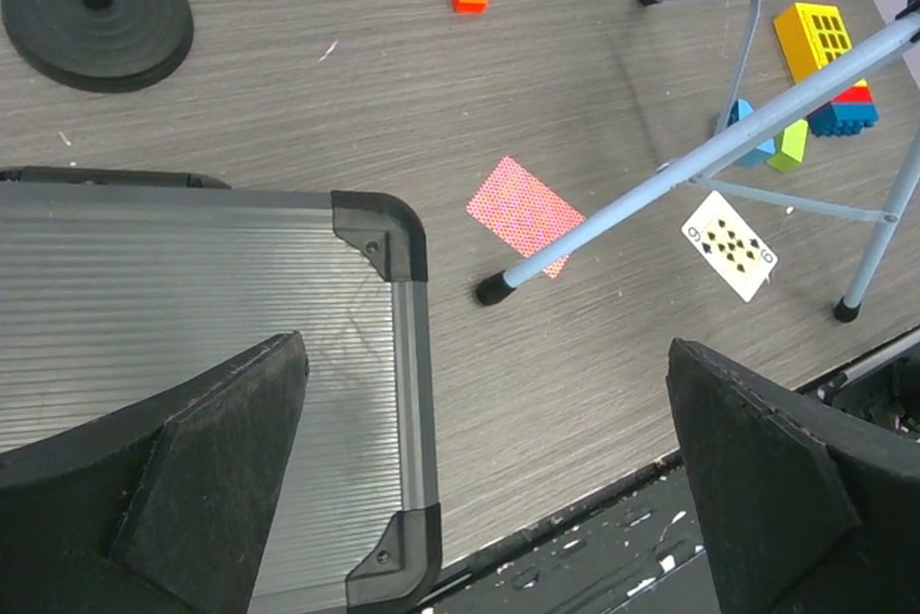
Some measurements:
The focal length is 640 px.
Between the face-up card seen at <718, 233> and the grey case, the object deeper in the scene is the face-up card.
Taking its longest dimension, the face-up card seen at <718, 233> measures about 9.0 cm.
